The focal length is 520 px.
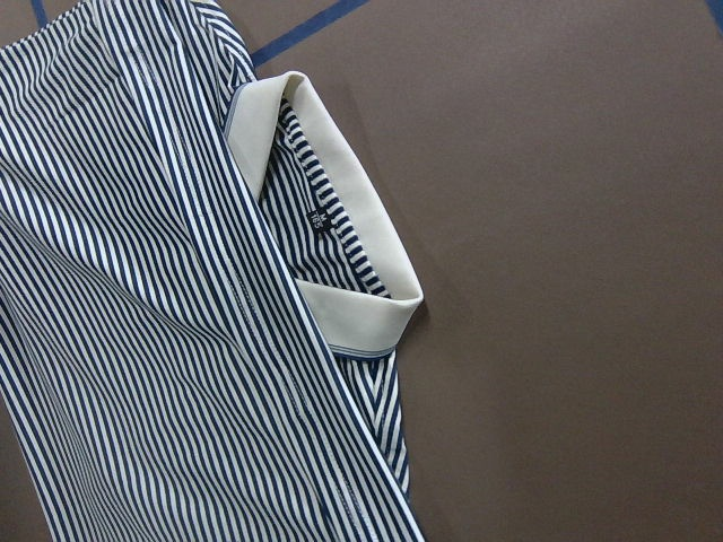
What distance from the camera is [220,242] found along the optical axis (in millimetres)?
320

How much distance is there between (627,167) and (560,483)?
171mm

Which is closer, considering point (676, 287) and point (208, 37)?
point (676, 287)

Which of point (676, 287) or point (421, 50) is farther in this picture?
point (421, 50)

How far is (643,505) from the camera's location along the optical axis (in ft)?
0.876

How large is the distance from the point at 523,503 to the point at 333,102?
25.7cm

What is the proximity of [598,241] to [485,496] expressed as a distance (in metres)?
0.154

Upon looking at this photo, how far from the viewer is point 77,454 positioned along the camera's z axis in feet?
1.221

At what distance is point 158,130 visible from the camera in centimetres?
33.1

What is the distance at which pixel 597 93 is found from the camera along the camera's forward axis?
27.3 cm

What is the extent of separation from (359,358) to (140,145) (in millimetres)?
198

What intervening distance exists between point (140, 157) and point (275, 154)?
0.092 meters

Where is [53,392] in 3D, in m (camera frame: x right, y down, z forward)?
(-0.224, 0.089, 0.377)

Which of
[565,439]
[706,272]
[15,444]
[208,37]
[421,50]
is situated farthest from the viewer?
[15,444]

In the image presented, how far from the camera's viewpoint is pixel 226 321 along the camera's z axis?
0.320m

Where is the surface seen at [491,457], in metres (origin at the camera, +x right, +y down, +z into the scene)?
(0.072, 0.105, 0.292)

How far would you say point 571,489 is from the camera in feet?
0.913

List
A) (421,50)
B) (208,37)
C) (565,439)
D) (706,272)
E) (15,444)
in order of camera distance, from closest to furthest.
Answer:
(706,272), (565,439), (421,50), (208,37), (15,444)

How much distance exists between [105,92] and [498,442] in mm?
335

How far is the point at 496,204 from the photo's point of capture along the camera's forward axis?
0.953ft

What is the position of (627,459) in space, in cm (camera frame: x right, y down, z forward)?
(13.7, 9.8, 26.9)

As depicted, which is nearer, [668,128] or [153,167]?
[668,128]

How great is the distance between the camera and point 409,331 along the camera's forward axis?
307mm
